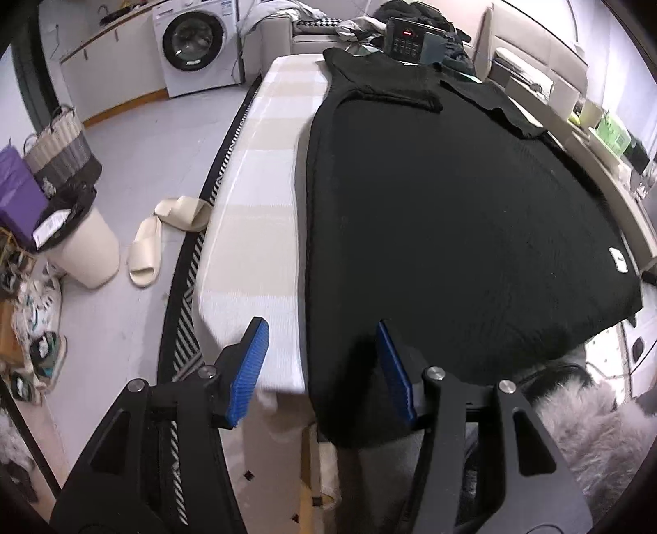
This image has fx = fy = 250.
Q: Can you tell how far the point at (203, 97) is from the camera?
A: 165.9 cm or so.
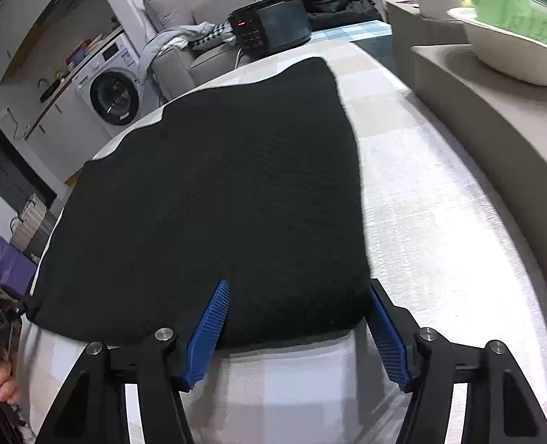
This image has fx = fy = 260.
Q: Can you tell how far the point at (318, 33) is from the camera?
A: 85.2 cm or so.
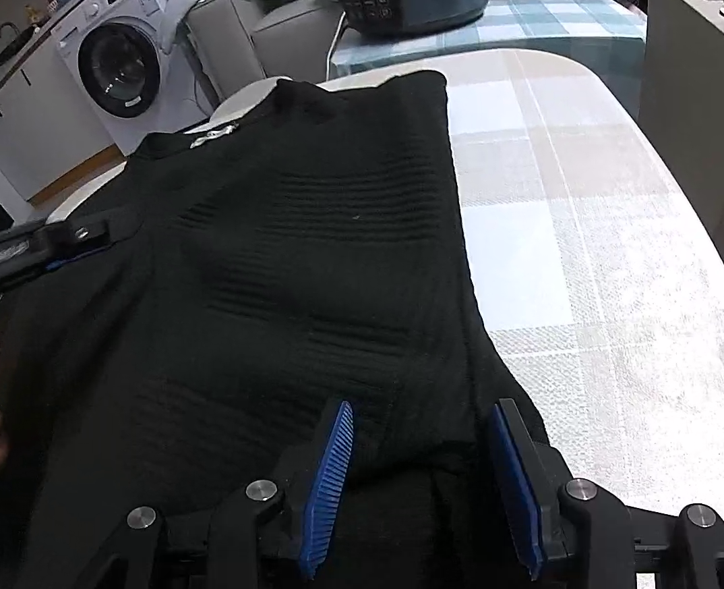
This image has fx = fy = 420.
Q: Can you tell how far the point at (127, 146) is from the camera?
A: 199.0 cm or so.
